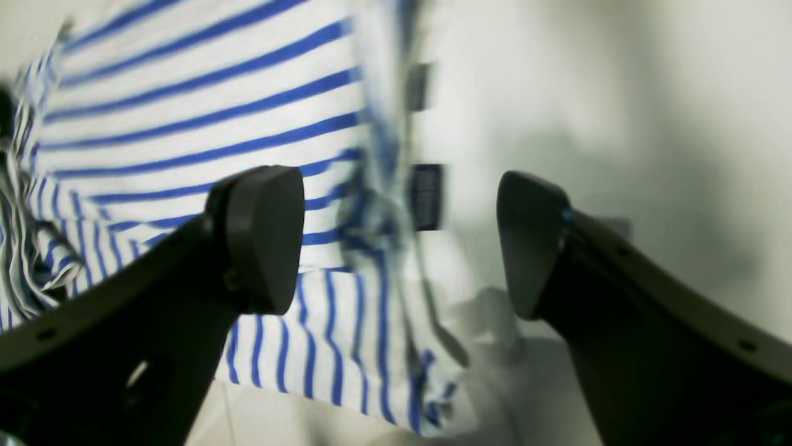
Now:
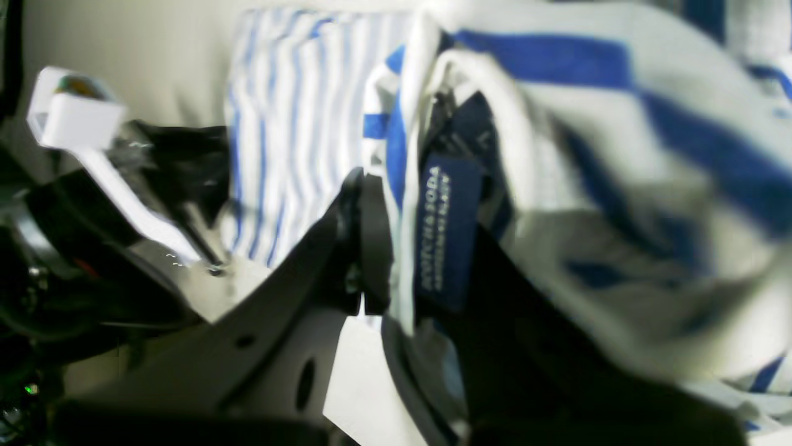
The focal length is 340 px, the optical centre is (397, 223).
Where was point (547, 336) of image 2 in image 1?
on the gripper
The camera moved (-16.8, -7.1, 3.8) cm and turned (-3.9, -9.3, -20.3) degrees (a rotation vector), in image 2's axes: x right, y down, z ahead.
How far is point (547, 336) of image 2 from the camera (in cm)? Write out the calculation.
In image 1: it moves with the camera, so can't triangulate
Depth: about 5.8 cm
